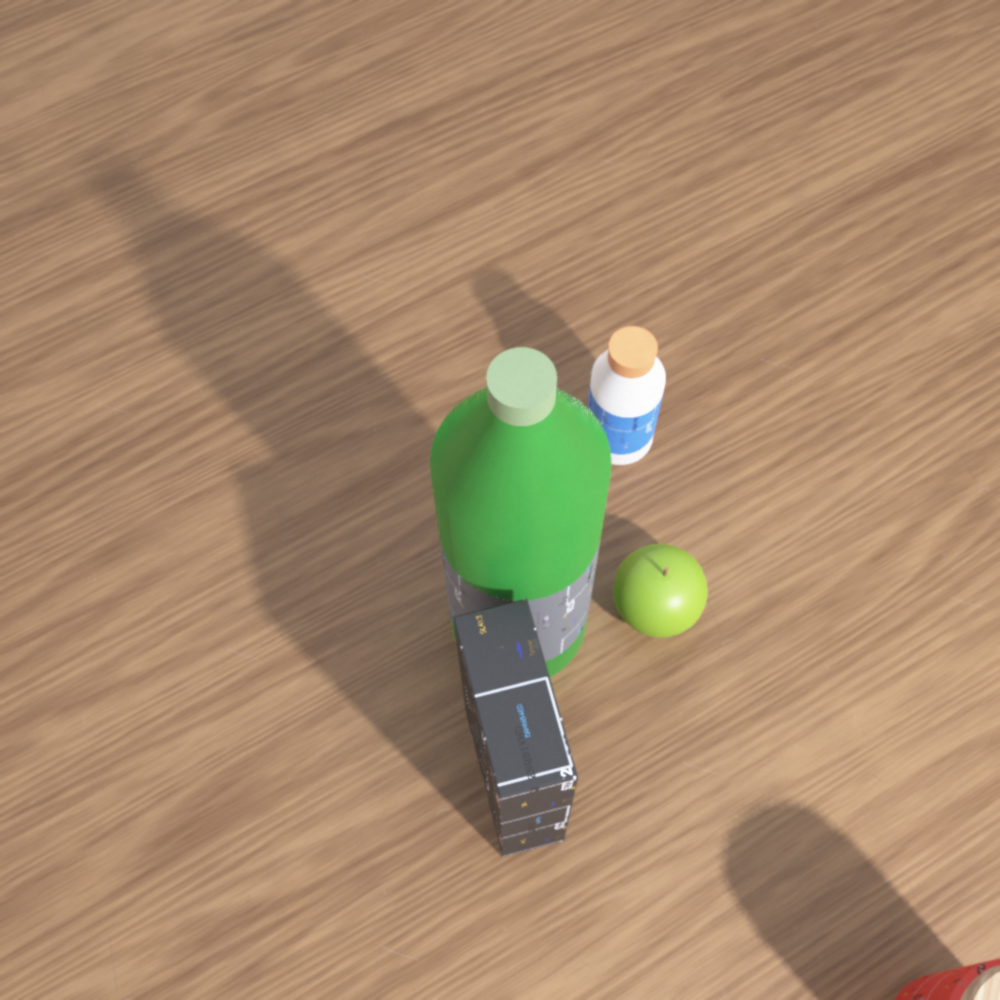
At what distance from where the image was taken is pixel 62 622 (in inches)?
31.93

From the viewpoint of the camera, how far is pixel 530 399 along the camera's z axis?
1.712 feet

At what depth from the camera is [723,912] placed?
0.731m

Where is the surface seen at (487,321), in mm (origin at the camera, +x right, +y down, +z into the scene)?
(-9, -131, 906)

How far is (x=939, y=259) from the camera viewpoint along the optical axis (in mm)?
925

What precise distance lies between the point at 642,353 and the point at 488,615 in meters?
0.223

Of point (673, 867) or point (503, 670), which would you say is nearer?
point (503, 670)

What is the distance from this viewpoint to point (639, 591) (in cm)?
76.3

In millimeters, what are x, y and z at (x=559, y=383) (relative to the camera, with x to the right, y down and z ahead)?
(43, -83, 883)

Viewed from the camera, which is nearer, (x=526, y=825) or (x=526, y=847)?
(x=526, y=825)

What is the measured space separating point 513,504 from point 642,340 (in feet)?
0.774

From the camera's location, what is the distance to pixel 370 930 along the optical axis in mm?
729

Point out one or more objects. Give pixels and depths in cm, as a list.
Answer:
- box [515, 726]: 59.6 cm

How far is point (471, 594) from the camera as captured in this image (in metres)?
0.665

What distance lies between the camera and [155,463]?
2.819ft

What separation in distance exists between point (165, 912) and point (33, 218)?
20.99 inches

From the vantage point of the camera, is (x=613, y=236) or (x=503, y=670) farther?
(x=613, y=236)

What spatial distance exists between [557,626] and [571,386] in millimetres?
236
